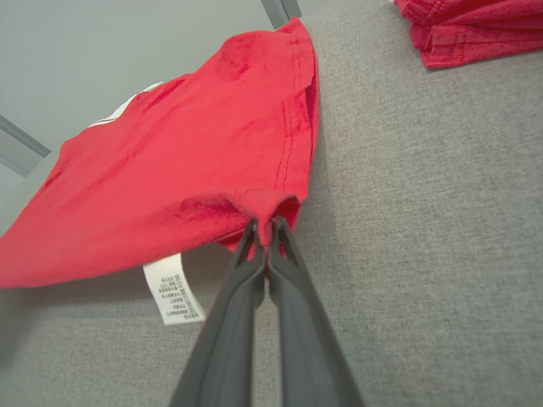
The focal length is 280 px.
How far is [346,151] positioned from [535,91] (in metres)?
0.093

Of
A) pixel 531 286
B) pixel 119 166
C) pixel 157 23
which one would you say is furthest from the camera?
pixel 157 23

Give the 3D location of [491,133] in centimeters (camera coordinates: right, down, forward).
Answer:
(10.6, -3.4, 13.6)

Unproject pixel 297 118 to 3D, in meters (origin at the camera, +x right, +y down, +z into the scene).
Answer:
(0.017, -0.056, 0.183)

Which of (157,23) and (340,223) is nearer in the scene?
(340,223)

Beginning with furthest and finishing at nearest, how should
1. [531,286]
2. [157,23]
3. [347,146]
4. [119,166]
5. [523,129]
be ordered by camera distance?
[157,23], [119,166], [347,146], [523,129], [531,286]

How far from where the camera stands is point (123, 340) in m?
0.180

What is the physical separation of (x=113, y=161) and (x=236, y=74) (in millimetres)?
144

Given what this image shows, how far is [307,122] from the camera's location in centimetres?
17.9

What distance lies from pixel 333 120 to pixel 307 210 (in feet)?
0.224

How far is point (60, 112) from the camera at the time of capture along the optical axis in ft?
2.760

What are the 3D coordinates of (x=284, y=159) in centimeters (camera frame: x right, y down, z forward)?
(0.8, -2.6, 16.4)

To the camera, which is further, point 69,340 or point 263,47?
point 263,47

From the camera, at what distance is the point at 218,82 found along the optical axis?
0.888 feet

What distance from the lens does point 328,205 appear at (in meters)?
0.156

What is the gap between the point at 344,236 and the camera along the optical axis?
144 millimetres

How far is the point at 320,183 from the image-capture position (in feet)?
0.543

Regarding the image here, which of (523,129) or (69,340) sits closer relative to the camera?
(523,129)

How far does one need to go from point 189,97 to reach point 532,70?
0.256 m

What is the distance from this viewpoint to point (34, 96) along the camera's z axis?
2.606ft

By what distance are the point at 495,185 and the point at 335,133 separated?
0.088 metres

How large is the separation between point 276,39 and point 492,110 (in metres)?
0.183

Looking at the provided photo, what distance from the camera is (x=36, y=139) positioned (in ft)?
3.089
